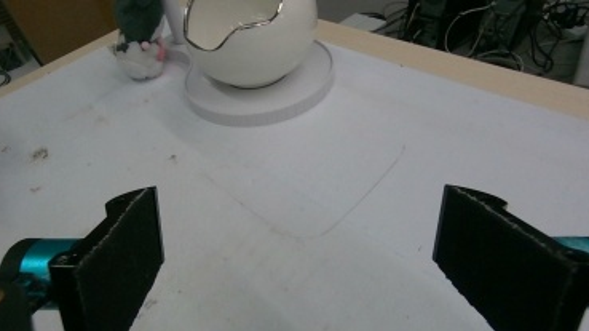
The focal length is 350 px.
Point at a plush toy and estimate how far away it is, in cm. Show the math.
Pixel: (138, 51)
Edges: (120, 39), (162, 39)
Span in the image = 162 - 120 = 42 px
Physical span: about 4.7 cm
Distance = focal length * physical span / span in the image = 350 * 4.7 / 42 = 39.2 cm
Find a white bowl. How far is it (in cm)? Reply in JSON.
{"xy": [248, 35], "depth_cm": 29.5}
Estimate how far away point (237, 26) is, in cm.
38.7
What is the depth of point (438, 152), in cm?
28.5
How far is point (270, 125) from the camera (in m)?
0.340
